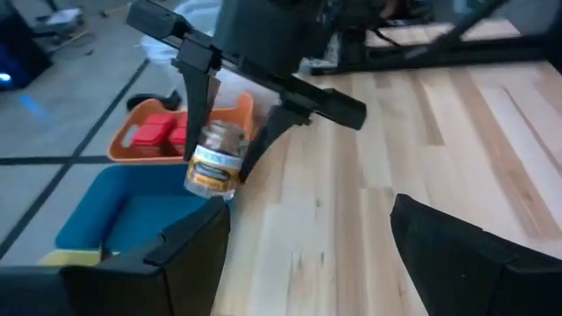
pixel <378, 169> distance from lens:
43 cm
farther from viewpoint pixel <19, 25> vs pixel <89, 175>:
pixel <19, 25>
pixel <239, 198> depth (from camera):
44 cm
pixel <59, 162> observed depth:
207 cm
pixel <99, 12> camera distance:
438 cm
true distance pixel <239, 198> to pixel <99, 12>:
538 cm
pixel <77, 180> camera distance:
190 cm
